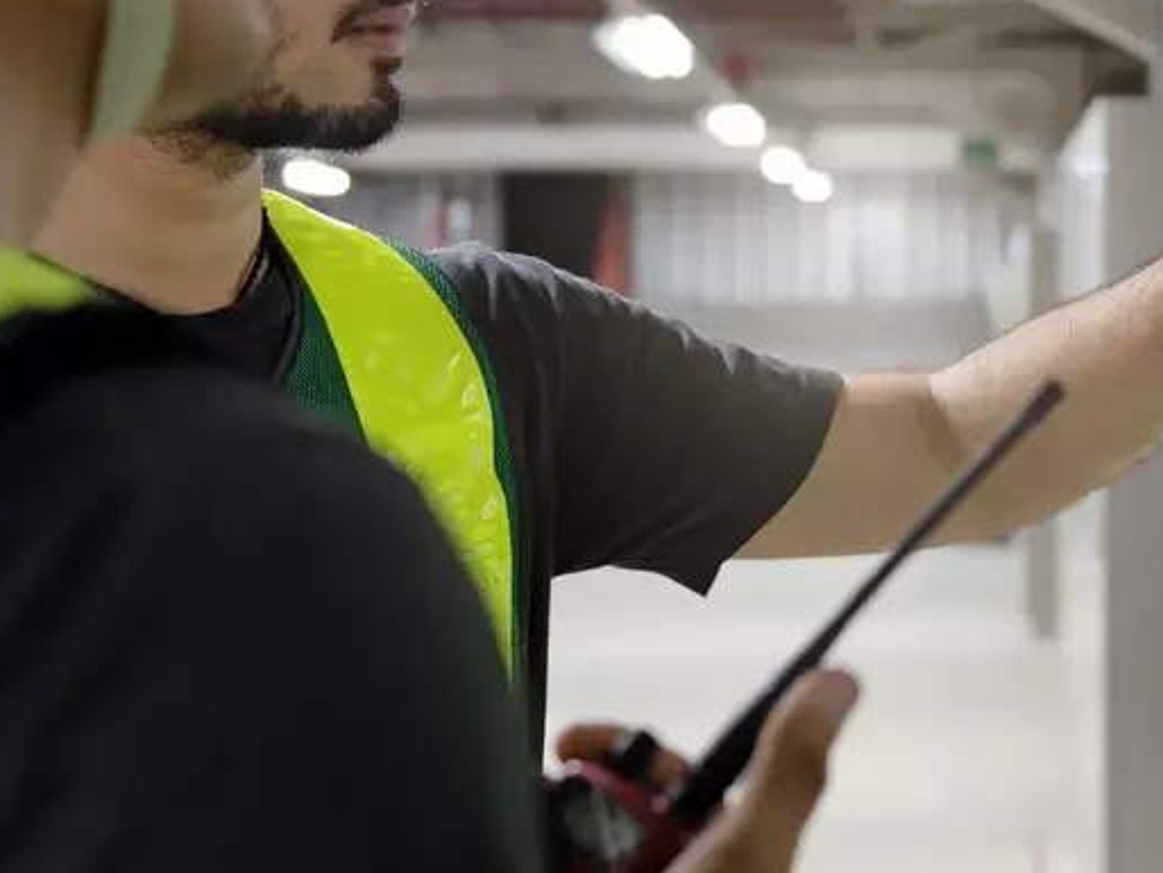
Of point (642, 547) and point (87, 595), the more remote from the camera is point (642, 547).
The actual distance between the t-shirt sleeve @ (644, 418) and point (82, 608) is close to 35.9 in.
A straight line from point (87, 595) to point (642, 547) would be 37.0 in long.
